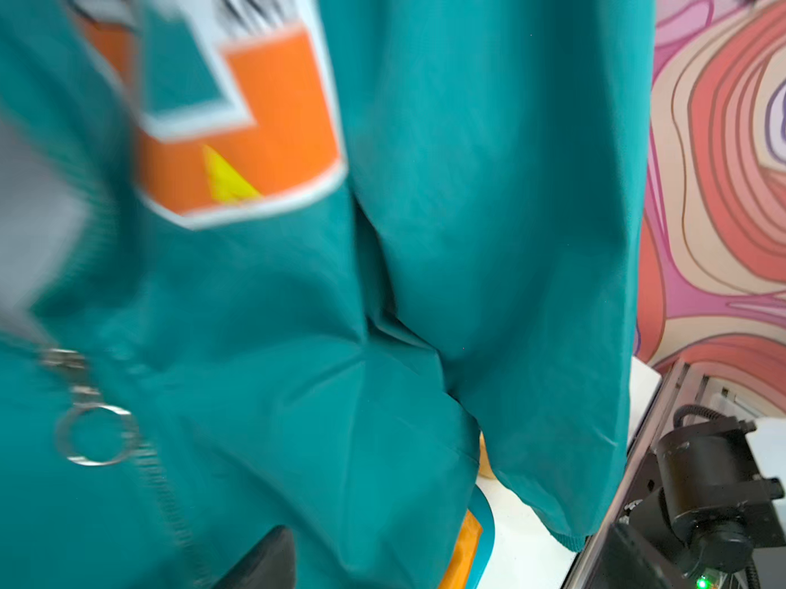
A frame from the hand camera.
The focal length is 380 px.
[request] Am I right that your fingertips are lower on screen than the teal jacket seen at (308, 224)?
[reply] Yes.
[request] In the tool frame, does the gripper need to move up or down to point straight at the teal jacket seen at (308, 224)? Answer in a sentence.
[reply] In the gripper's frame, pointing straight at the teal jacket seen at (308, 224) requires the gripper to move up.
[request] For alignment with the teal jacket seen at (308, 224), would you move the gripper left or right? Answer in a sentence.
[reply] From the hand's current position, the teal jacket seen at (308, 224) is to the left.
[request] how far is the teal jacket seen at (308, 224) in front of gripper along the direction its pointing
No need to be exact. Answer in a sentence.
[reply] In the gripper's forward direction, the gap from the tips to the teal jacket seen at (308, 224) measures 4 centimetres.
